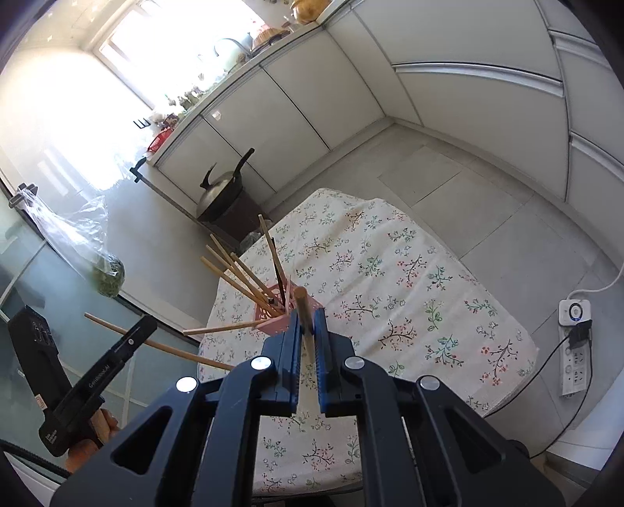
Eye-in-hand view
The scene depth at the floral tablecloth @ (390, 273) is 38.3 cm.
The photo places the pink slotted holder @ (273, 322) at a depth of 34.3 cm.
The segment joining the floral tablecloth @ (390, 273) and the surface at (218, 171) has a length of 117.6 cm.
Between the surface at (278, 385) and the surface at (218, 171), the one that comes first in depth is the surface at (278, 385).
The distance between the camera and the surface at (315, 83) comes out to 101.8 cm.
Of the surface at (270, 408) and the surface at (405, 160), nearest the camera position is the surface at (270, 408).
